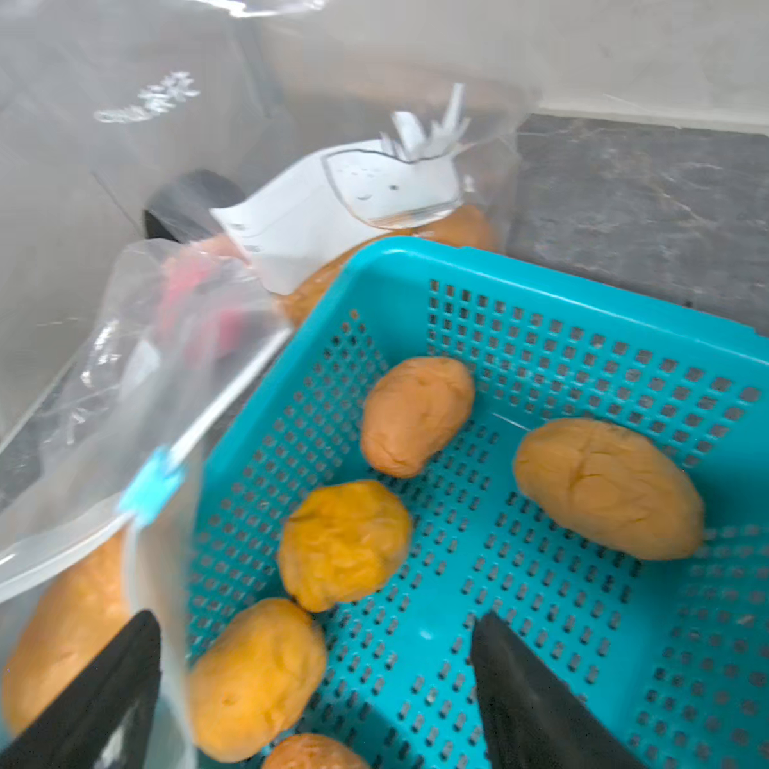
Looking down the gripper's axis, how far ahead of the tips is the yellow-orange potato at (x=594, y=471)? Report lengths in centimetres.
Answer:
Close to 12.1 cm.
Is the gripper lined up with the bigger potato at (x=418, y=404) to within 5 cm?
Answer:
No.
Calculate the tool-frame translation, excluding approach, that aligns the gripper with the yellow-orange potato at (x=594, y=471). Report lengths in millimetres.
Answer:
The gripper should go 141 mm right and 50 mm down.
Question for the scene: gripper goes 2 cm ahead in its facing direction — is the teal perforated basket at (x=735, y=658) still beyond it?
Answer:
Yes.
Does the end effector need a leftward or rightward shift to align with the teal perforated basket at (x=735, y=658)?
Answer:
Easy: right.
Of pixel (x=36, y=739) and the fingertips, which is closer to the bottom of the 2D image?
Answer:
Pixel (x=36, y=739) is nearer the bottom of the 2D image than the fingertips.
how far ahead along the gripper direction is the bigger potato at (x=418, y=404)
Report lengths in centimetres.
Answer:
Approximately 17.8 cm.
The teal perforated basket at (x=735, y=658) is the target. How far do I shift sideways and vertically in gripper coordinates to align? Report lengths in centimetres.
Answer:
Move 17.2 cm right and 8.7 cm down.
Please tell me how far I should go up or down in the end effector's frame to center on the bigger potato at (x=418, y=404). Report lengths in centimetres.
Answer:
The gripper's vertical error to the bigger potato at (x=418, y=404), expressed in its own frame, is 4.5 cm down.
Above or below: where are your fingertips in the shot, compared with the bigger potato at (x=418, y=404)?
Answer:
The fingertips appear below the bigger potato at (x=418, y=404) in the shot.
